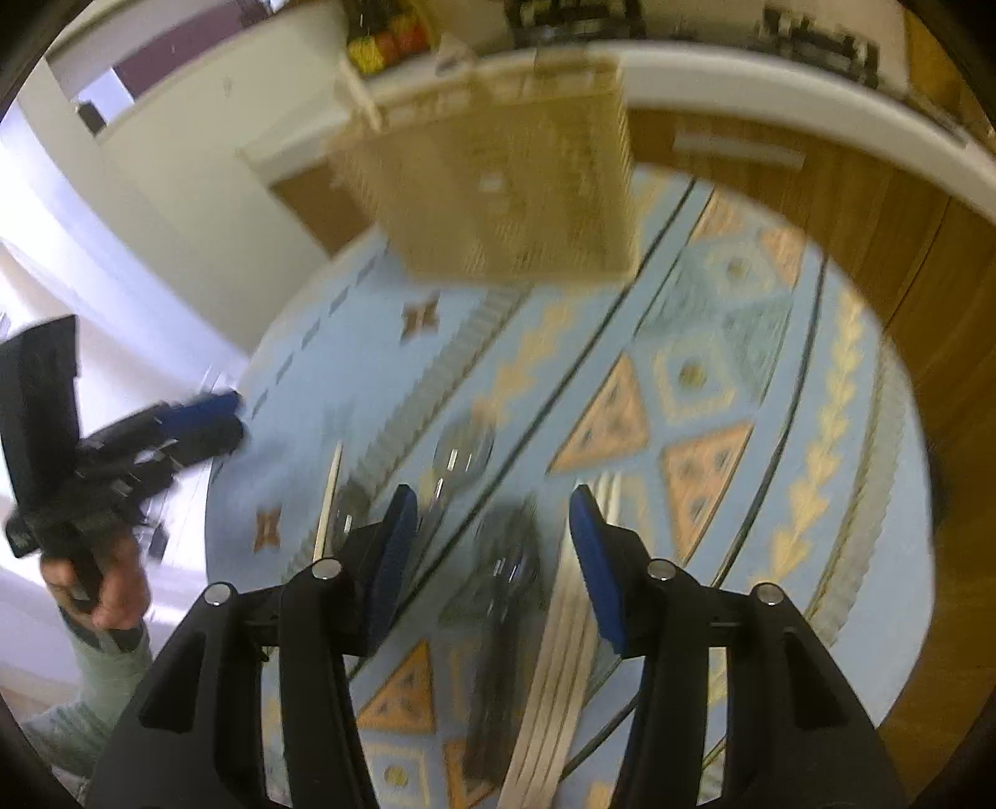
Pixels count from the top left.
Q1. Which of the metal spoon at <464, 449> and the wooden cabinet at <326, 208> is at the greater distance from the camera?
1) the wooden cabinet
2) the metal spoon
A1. 1

